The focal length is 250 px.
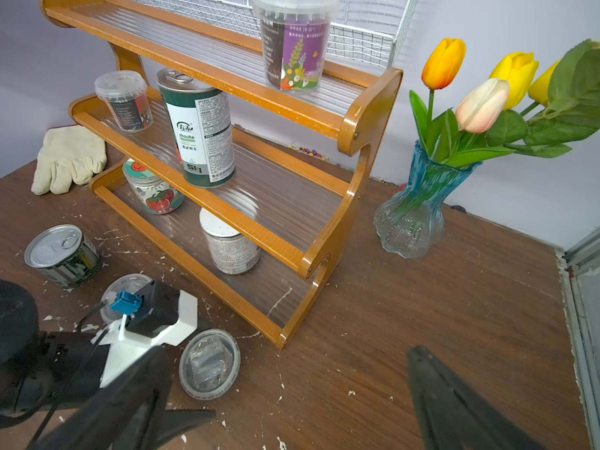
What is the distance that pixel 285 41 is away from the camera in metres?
0.194

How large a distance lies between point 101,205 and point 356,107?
0.554m

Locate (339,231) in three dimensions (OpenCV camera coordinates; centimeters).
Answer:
(4.8, 0.7, 31.7)

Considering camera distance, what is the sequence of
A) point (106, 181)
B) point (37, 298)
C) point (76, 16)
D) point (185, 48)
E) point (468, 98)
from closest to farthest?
1. point (468, 98)
2. point (185, 48)
3. point (76, 16)
4. point (37, 298)
5. point (106, 181)

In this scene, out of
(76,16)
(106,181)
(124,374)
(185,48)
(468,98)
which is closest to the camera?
(124,374)

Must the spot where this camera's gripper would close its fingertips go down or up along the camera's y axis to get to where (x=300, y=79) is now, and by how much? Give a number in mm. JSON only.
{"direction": "up", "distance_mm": 168}

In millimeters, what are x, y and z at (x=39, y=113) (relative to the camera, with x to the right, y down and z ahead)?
(-646, -256, 579)

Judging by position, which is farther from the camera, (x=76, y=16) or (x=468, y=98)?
(x=76, y=16)

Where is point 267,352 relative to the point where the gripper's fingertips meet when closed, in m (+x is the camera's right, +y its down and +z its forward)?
(-0.043, 0.124, 0.270)

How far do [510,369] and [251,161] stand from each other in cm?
47.2

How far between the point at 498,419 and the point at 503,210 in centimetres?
61.6

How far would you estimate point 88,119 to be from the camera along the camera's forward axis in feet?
1.328

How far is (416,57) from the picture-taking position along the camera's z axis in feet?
1.481

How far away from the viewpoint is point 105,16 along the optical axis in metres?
0.330

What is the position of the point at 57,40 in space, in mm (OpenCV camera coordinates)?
(-581, -411, 557)

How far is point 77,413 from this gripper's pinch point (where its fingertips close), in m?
0.062

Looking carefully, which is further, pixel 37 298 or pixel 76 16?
pixel 37 298

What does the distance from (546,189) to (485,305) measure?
24.0 centimetres

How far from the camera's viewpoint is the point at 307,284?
434 millimetres

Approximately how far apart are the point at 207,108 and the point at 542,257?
639 millimetres

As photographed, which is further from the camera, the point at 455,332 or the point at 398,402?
the point at 455,332

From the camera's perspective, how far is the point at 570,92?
0.686 ft

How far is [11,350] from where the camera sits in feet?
0.522

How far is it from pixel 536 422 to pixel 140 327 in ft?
1.618

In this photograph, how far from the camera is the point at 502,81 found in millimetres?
223

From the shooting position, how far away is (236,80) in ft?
0.747

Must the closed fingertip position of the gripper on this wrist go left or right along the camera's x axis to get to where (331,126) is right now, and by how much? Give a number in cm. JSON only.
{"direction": "right", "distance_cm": 2.9}
